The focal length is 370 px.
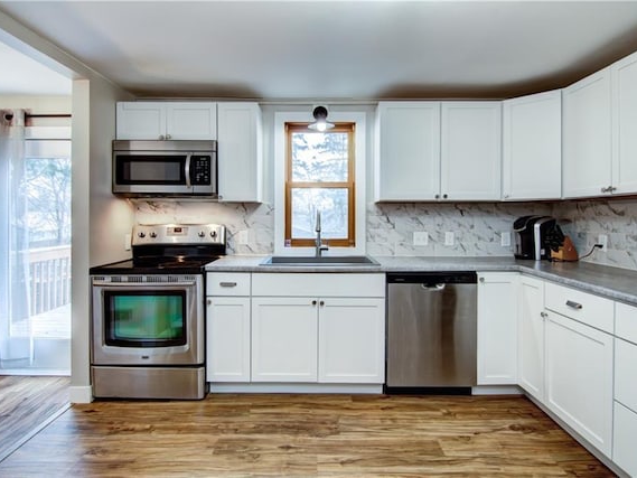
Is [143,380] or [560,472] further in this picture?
[143,380]

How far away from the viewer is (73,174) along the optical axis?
8.04ft

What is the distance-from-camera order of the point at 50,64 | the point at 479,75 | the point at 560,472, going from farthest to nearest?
the point at 479,75
the point at 50,64
the point at 560,472

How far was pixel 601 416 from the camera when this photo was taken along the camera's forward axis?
1.83 metres

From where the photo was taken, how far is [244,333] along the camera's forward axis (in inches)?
101

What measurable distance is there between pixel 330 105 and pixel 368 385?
7.44 ft

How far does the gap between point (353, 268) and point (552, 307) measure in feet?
3.97

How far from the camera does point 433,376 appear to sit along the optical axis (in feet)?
8.47

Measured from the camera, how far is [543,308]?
2300 millimetres

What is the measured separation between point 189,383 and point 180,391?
0.08 metres

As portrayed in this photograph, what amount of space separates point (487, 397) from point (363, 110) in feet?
7.94

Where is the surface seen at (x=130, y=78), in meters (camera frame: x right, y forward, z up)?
(-1.41, 2.70, 1.20)

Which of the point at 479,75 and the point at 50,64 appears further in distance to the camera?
the point at 479,75

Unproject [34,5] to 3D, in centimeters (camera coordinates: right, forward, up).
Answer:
(-139, 175, 114)

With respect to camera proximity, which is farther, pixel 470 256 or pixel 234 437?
pixel 470 256

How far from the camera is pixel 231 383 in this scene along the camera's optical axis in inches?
103

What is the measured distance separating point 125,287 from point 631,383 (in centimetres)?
284

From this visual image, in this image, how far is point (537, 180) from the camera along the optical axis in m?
2.74

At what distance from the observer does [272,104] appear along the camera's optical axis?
314 cm

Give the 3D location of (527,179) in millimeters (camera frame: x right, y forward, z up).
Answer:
(1555, 2782, 442)

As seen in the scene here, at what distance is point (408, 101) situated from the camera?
2877 mm

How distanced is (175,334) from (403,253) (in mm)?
1935

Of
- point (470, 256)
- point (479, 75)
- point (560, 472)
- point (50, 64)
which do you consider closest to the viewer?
point (560, 472)
